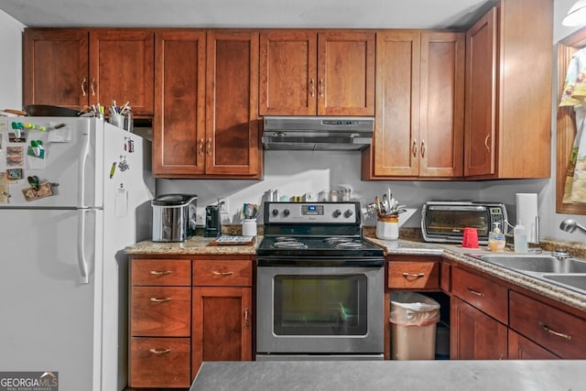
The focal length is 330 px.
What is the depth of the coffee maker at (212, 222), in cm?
245.1
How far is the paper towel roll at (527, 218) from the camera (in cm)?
200.4
